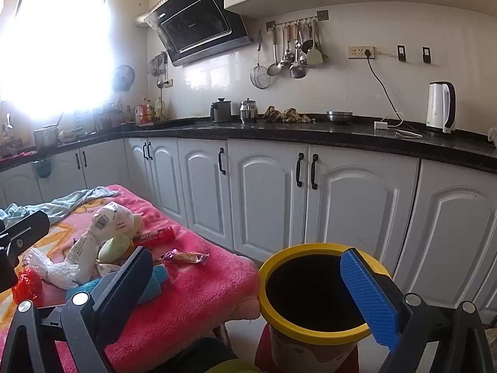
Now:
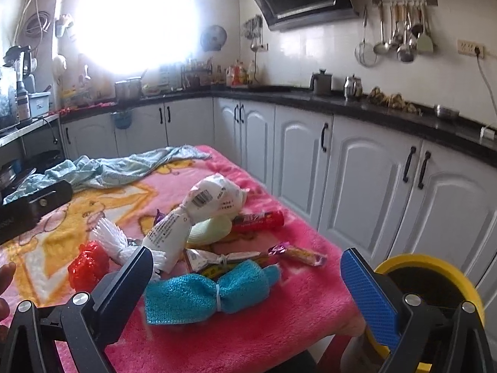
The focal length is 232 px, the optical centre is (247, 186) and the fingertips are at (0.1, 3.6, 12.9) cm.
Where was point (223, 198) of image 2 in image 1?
[117, 219]
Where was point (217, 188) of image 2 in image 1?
[111, 212]
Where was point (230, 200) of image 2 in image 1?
[123, 221]
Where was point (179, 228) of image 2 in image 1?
[88, 247]
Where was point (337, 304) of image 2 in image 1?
[219, 290]
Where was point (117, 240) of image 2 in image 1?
[44, 263]
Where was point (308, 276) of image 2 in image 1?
[193, 272]
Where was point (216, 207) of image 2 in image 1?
[114, 227]
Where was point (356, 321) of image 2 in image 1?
[246, 303]
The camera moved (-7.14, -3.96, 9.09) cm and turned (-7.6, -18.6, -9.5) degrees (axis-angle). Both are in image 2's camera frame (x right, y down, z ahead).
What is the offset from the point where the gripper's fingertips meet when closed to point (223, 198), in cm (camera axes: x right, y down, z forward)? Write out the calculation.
Same point in image 1: (117, 219)
Lens distortion: too large to triangulate
Estimated depth ≈ 33.2 cm
Right of the camera = (x - centre x) × depth / focal length = (223 - 247) × 33.2 / 232 = -3.4 cm
Down from the camera = (y - centre y) × depth / focal length = (198 - 186) × 33.2 / 232 = 1.7 cm
From the fingertips = (right, down, depth) - fingertips = (-3.4, 1.7, 33.2) - (0.1, 3.6, 12.9) = (-3.5, -1.9, 20.3) cm
Between the fingers? no
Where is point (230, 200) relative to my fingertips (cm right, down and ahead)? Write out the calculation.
Same point in image 1: (123, 221)
Lens distortion: too large to triangulate
Estimated depth ≈ 34.2 cm
Right of the camera = (x - centre x) × depth / focal length = (230 - 247) × 34.2 / 232 = -2.5 cm
Down from the camera = (y - centre y) × depth / focal length = (200 - 186) × 34.2 / 232 = 2.1 cm
From the fingertips = (right, down, depth) - fingertips = (-2.5, 2.1, 34.2) - (0.1, 3.6, 12.9) = (-2.6, -1.5, 21.3) cm
Between the fingers? no
